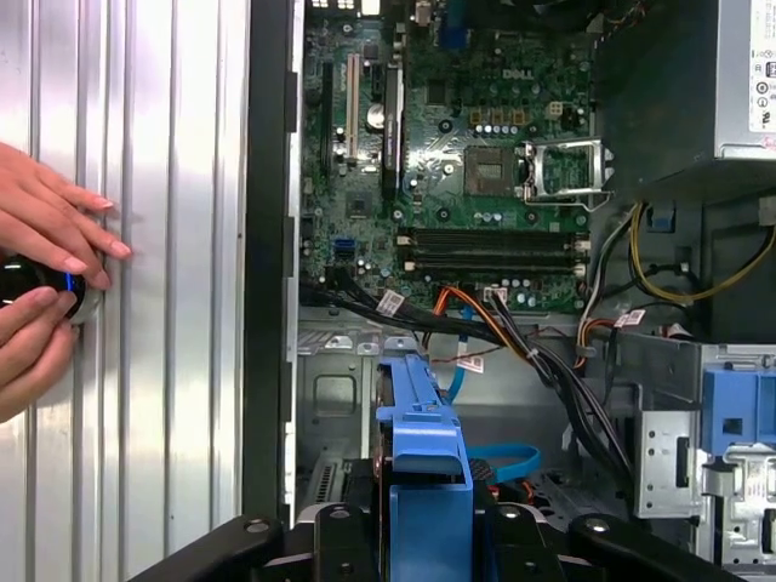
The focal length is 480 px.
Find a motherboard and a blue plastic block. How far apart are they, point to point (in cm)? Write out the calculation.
Motherboard: pixel (421, 112), depth ≈ 40.8 cm
Blue plastic block: pixel (740, 399), depth ≈ 25.9 cm
Offset in the image plane ≈ 26.8 cm
Depth offset = 40.8 − 25.9 = 14.9 cm
Distance = √(offset in the image plane² + depth offset²) = √(26.8² + 14.9²) = 30.7 cm
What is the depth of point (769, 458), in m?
0.270
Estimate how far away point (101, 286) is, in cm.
40.8
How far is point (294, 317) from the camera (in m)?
0.256
